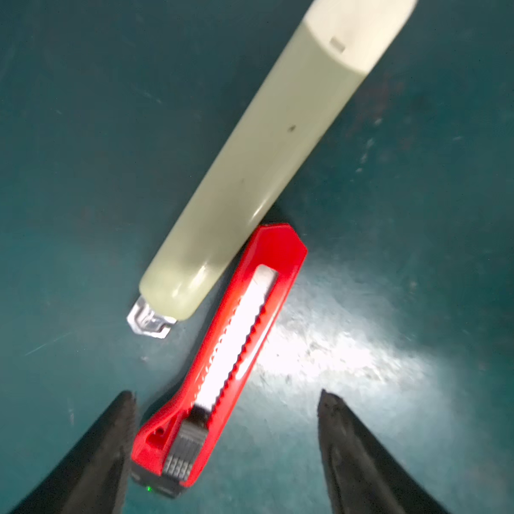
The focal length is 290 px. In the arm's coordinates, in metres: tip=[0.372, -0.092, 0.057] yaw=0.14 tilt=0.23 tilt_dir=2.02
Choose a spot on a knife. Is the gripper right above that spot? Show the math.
Knife: at (221, 355)
Going straight down, the gripper lands at: (233, 347)
Offset right in the picture ≈ -0.006 m
Offset up in the picture ≈ -0.004 m
Picture right, in the arm's axes = (cos(yaw), sin(yaw)) = (cos(0.14), sin(0.14)) = (0.990, 0.140)
Picture up, in the arm's axes = (-sin(yaw), cos(yaw)) = (-0.140, 0.990)
Move = offset right * picture right + offset up * picture up = -0.006 * (0.990, 0.140) + (-0.004) * (-0.140, 0.990) = (-0.005, -0.005) m
Target = tip + move = (0.372, -0.092) + (-0.005, -0.005) = (0.367, -0.097) m
Distance to move = sqrt((-0.005)^2 + (-0.005)^2) = 0.007 m
Lined up (within 0.02 m)? 0.007 < 0.02, so yes
